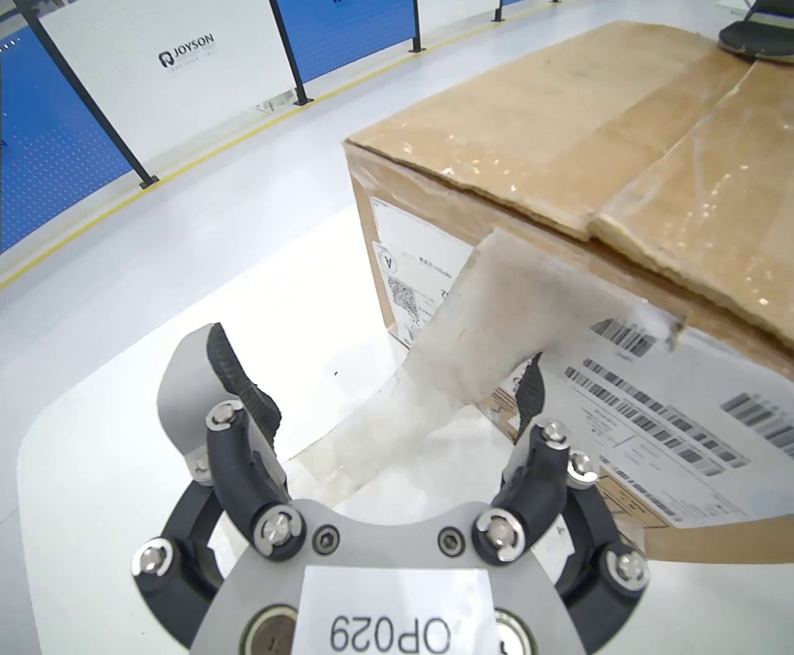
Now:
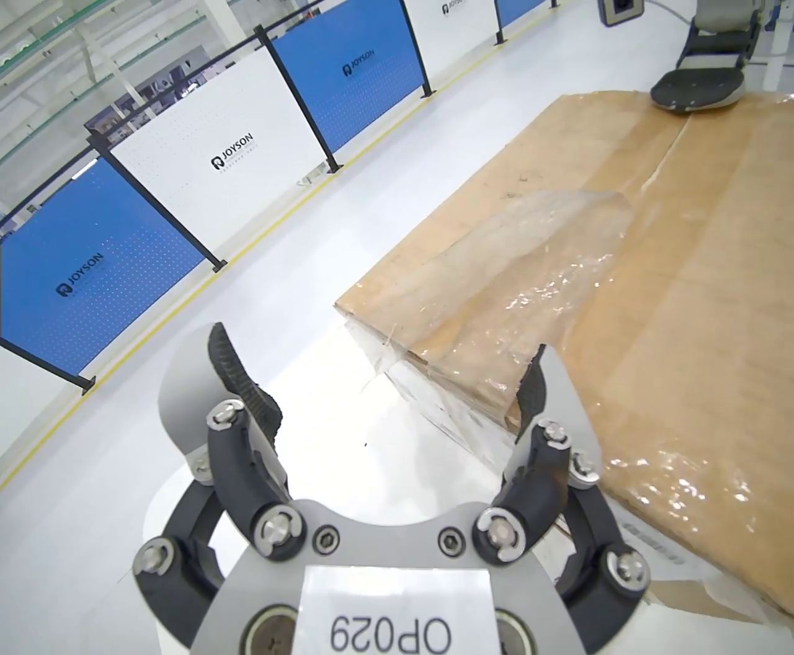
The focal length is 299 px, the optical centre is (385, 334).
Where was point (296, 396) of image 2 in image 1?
[246, 311]
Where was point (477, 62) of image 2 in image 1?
[471, 32]
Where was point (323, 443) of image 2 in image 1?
[278, 367]
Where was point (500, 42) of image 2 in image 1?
[497, 20]
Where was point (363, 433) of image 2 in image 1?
[332, 360]
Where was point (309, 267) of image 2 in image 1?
[260, 203]
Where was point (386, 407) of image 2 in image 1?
[364, 334]
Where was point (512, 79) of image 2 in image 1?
[503, 58]
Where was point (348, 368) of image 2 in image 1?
[318, 286]
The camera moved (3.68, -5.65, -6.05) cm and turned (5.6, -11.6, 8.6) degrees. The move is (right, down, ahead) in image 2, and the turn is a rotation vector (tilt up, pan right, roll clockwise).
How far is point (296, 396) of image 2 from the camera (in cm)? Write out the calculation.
In image 1: (246, 311)
Lens distortion: small
With the camera's turn undone = (246, 311) rotated by (-5.6, 11.6, -8.6) degrees = (314, 356)
Parallax in y = 356 − 396 = -40 px
Pixels from centre = 356 − 334 = 22 px
Depth = (focal length × move down − pixels from centre × move ahead) / parallax = (299 × (-5.65) − 22 × (-6.05)) / (-40) = (-1689.35 − (-133.1)) / (-40) = -1556.25 / (-40) = 38.9 cm
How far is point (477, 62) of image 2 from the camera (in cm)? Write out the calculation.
In image 1: (471, 32)
Lens distortion: too large to triangulate
Estimated depth ≈ 310.8 cm
